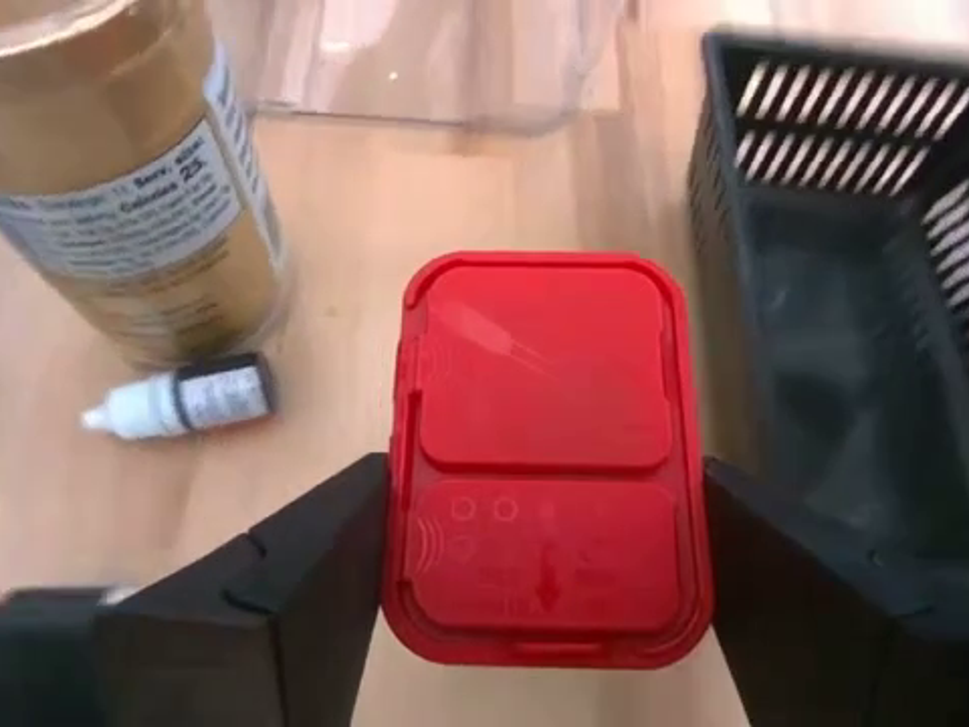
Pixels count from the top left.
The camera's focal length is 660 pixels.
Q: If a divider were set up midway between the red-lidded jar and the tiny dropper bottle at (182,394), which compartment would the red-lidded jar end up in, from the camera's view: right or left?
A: Right.
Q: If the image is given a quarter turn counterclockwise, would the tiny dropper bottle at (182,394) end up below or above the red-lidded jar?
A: Below.
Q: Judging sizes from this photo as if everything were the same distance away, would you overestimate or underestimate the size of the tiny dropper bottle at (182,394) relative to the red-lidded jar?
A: Underestimate.
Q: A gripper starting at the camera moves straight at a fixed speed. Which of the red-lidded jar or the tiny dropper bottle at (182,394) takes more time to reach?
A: The tiny dropper bottle.
